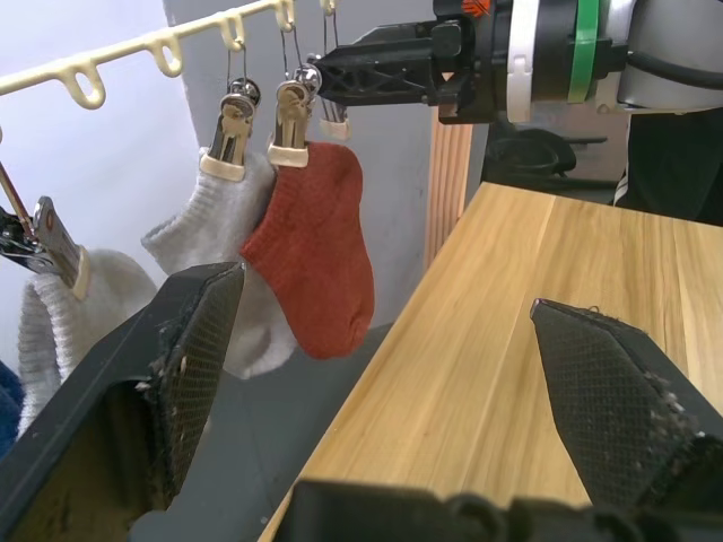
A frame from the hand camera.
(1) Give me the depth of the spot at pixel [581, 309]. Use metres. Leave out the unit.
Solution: 0.092
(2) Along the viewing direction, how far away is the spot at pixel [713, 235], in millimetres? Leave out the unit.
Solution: 471
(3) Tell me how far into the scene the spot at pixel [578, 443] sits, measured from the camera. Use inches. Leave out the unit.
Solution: 3.3
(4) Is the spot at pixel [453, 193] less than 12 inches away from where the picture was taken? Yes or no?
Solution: No.
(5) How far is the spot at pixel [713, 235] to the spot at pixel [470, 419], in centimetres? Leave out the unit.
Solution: 35.9
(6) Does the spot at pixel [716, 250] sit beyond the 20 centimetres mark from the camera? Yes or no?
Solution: Yes.
